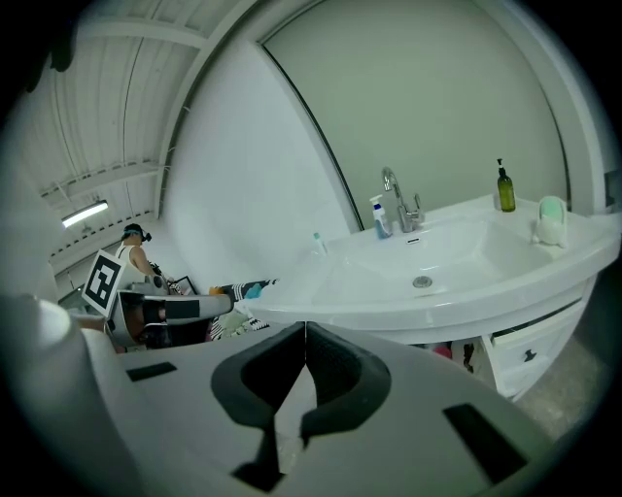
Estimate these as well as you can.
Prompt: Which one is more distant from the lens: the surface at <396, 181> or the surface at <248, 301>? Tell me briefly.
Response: The more distant is the surface at <248, 301>.

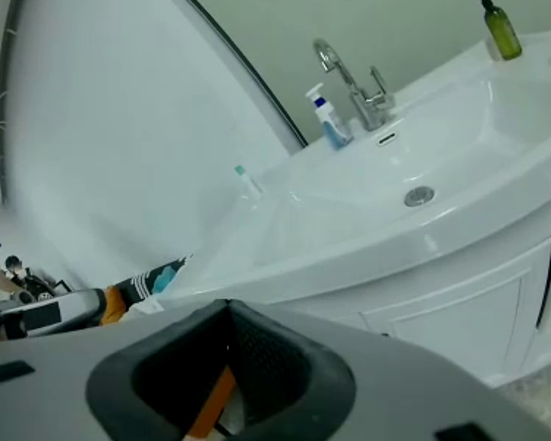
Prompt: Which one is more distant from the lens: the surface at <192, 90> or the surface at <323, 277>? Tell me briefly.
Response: The more distant is the surface at <192, 90>.

